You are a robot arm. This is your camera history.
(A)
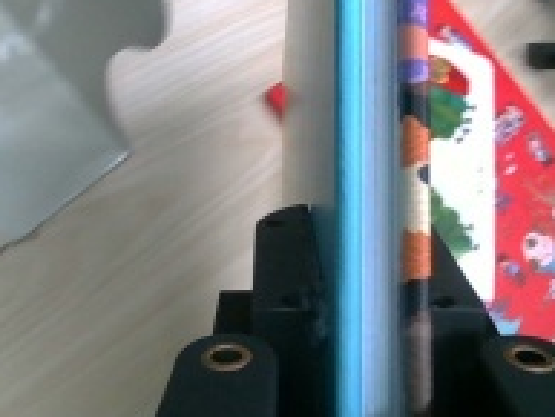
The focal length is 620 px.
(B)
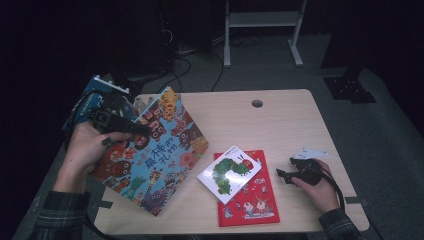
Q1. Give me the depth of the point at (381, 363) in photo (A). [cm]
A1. 6.7 cm

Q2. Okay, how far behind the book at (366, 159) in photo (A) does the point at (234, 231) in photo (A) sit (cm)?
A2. 30.5 cm

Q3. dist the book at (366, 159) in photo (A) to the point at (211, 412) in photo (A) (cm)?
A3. 3.2 cm

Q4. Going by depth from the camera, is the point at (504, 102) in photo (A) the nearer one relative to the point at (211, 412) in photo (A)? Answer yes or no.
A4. no

